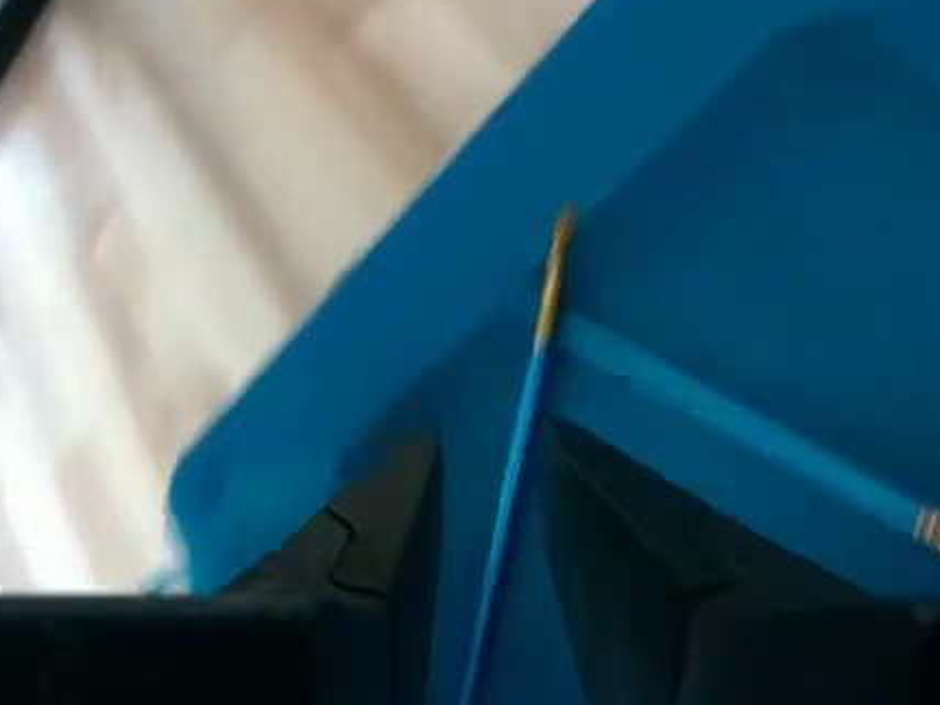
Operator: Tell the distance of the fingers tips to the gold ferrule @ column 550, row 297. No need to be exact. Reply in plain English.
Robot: The fingertips are 13 cm from the gold ferrule @ column 550, row 297.
